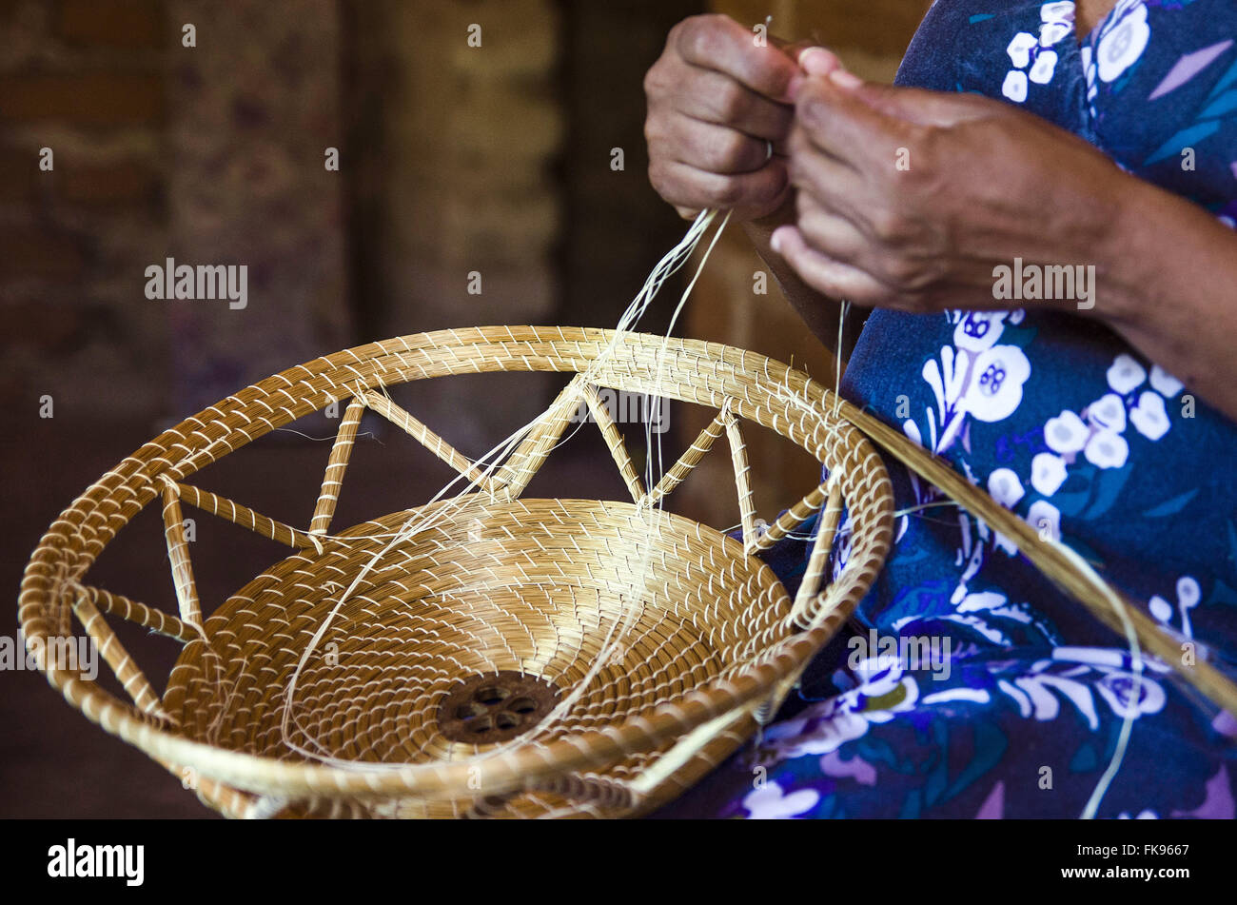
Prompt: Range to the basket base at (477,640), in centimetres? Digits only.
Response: 59.5

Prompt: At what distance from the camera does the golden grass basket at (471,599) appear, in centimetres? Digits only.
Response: 61.1

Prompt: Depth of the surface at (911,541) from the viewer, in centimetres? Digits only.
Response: 56.3

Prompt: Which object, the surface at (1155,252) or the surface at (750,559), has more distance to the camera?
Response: surface at (750,559)

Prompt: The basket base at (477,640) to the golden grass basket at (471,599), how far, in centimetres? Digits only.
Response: 2.1

